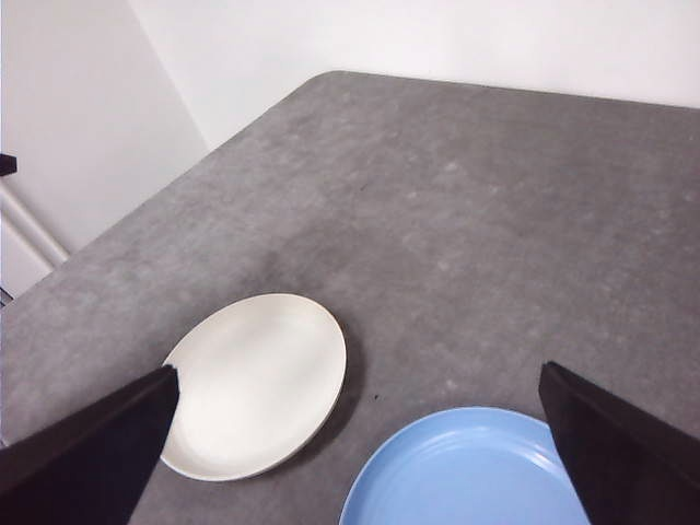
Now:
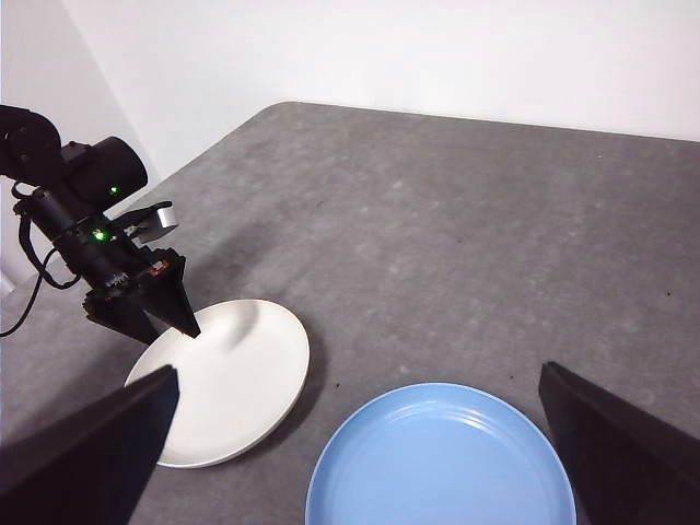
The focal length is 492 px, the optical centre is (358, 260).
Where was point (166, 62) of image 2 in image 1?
[211, 29]
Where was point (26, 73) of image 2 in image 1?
[73, 42]
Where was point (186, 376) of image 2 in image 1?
[217, 375]
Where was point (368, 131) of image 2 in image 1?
[420, 105]
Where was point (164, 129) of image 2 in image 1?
[210, 99]
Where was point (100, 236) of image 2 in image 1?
moved
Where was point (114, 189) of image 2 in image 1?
moved
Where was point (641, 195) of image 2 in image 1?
out of view
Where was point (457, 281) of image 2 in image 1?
[516, 283]
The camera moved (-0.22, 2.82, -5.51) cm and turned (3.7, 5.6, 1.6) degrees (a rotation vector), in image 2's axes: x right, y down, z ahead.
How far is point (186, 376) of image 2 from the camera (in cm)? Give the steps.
Same point in image 1: (217, 375)
Lens distortion: small
With the camera's turn undone = (217, 375) rotated by (-3.7, -5.6, -1.6) degrees = (164, 418)
Shift in y = 418 - 376 = 42 px
Pixels from centre = 418 - 260 = 158 px
Depth = (focal length * move down - pixels from centre * move ahead) / shift = (492 * 2.82 - 158 * (-5.51)) / 42 = (1387.44 - (-870.58)) / 42 = 2258.02 / 42 = 53.8 cm
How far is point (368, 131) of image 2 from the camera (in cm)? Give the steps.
Same point in image 1: (420, 105)
Lens distortion: small
With the camera's turn undone = (420, 105) rotated by (-3.7, -5.6, -1.6) degrees = (367, 139)
Shift in y = 139 - 131 = 8 px, too small to triangulate
Estimated depth ~ 86.7 cm
